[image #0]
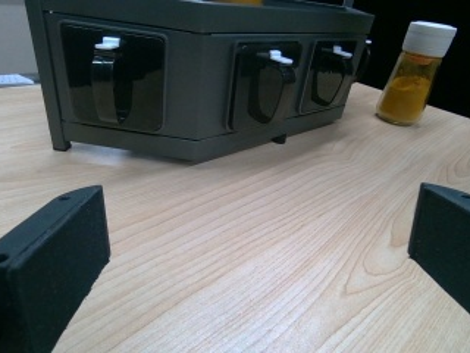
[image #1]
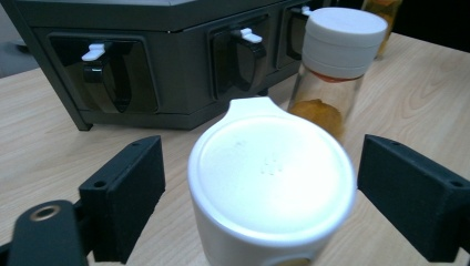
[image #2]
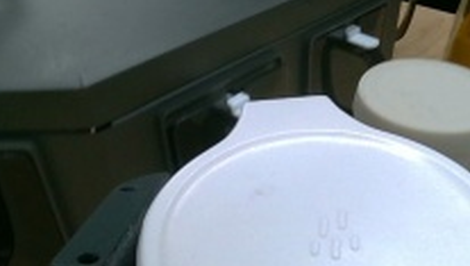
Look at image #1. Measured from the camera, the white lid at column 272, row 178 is 4 inches away.
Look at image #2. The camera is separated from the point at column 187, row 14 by 13 inches.
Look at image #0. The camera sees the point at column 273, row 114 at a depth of 14 inches.
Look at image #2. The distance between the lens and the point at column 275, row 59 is 12 inches.
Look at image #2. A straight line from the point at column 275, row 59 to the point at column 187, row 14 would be 3 inches long.
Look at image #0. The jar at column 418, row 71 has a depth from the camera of 19 inches.
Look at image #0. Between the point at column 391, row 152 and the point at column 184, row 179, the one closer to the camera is the point at column 184, row 179.
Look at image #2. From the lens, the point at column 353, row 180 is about 3 inches away.
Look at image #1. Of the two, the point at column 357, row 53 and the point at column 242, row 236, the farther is the point at column 357, row 53.
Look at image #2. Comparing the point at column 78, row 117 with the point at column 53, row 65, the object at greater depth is the point at column 53, row 65.
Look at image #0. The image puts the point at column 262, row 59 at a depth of 12 inches.
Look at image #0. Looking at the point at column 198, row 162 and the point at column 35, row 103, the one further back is the point at column 35, row 103.
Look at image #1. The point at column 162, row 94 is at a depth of 11 inches.
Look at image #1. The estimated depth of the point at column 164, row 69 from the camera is 10 inches.
